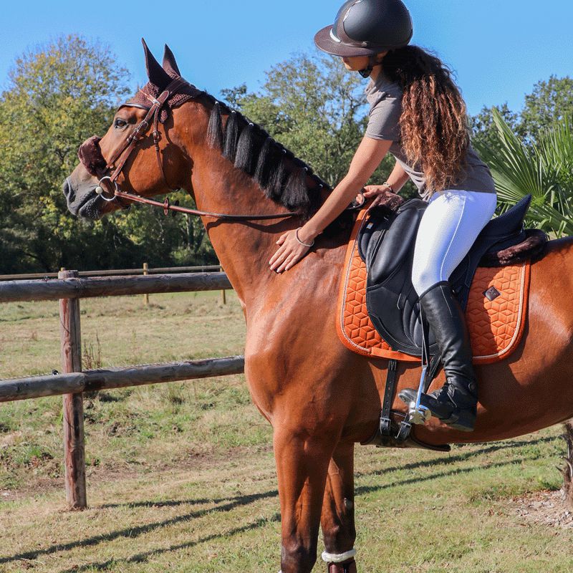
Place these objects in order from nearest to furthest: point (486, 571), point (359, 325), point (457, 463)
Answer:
point (359, 325) < point (486, 571) < point (457, 463)

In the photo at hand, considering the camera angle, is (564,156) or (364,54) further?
(564,156)

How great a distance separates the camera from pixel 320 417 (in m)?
2.79

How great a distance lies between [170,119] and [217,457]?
4305 millimetres

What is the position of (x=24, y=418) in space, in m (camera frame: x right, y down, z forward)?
(-2.93, 1.48, 7.22)

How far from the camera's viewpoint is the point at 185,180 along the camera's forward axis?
3.31 metres

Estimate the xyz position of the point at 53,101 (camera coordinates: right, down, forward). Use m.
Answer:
(-13.21, -10.49, 36.56)

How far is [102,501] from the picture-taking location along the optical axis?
526 cm

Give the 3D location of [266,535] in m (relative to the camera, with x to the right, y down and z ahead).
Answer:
(-0.14, 1.75, 4.55)

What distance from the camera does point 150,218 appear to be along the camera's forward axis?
39.1m

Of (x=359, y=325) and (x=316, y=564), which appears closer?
(x=359, y=325)

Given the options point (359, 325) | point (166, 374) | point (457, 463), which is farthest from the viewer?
point (457, 463)

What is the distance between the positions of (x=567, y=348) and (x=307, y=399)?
1.08 m

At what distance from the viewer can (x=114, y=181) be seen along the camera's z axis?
130 inches

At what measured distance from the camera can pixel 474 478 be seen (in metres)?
5.65

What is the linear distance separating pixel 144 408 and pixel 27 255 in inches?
1219

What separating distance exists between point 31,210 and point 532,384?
36743mm

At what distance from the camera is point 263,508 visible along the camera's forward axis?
5.10 metres

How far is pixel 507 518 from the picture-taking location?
4.73 meters

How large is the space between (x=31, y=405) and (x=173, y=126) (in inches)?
218

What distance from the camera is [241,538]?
14.8ft

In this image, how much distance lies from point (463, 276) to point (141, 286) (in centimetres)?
327

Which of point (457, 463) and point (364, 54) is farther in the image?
point (457, 463)
